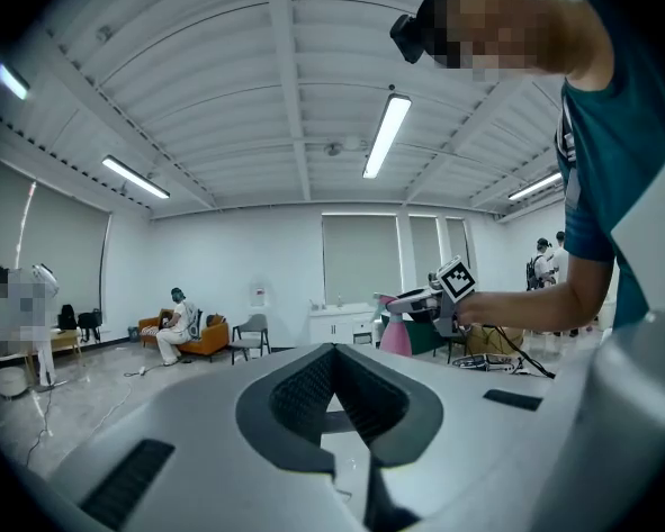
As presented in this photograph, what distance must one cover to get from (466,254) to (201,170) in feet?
18.596

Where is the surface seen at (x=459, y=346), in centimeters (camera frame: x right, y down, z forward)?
(221.3, 146.2, 239.1)

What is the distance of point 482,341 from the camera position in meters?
1.827

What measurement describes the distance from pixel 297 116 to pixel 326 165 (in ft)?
3.795

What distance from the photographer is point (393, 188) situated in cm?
306.0

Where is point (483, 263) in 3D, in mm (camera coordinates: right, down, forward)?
(3783, -24, 3378)

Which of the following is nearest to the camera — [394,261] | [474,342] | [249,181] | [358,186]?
[474,342]

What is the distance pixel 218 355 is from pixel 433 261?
4731mm

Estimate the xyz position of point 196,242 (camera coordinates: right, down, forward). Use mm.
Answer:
(-2929, -480, 3119)

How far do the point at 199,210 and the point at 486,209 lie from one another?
6.792 metres

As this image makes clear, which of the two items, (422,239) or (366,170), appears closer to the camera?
(366,170)

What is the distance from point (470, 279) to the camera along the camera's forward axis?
275 millimetres

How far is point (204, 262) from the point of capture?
3.098 m

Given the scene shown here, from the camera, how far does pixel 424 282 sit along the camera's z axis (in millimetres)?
3343

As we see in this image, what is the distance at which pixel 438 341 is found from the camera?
8.150ft

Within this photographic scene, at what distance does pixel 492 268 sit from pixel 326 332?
4.423 meters

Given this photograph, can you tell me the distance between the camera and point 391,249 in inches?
133.92

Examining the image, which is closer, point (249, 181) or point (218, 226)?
point (249, 181)

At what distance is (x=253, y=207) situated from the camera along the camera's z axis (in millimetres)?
3270

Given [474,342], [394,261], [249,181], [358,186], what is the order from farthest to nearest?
[394,261]
[358,186]
[249,181]
[474,342]

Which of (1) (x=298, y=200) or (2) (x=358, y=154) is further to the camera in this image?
(1) (x=298, y=200)

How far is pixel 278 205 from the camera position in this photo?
10.848 ft

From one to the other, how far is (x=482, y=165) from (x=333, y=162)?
2.570 meters
